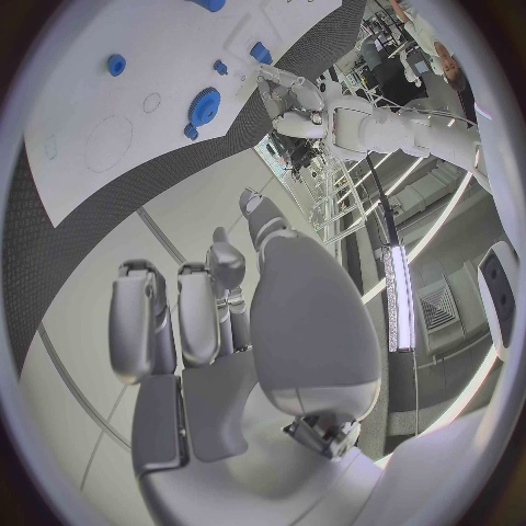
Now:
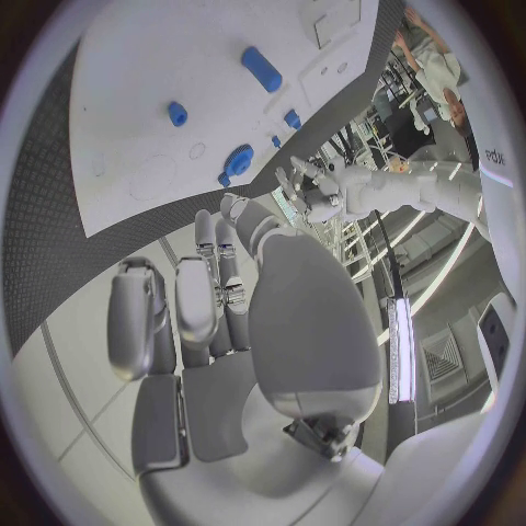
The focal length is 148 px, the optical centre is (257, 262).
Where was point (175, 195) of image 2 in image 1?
[138, 158]
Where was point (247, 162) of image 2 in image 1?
[213, 107]
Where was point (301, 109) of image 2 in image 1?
[270, 41]
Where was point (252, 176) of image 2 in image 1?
[226, 127]
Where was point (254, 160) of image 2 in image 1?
[223, 104]
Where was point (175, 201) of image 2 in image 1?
[140, 165]
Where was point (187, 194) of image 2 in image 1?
[152, 155]
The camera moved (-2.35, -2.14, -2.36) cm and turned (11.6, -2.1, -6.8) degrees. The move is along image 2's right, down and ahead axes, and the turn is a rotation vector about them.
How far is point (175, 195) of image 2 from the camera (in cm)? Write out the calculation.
Same point in image 1: (138, 158)
Lens distortion: too large to triangulate
Depth by eye ≈ 21.0 cm
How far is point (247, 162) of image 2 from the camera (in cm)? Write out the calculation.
Same point in image 1: (213, 107)
Lens distortion: too large to triangulate
Depth by eye ≈ 24.5 cm
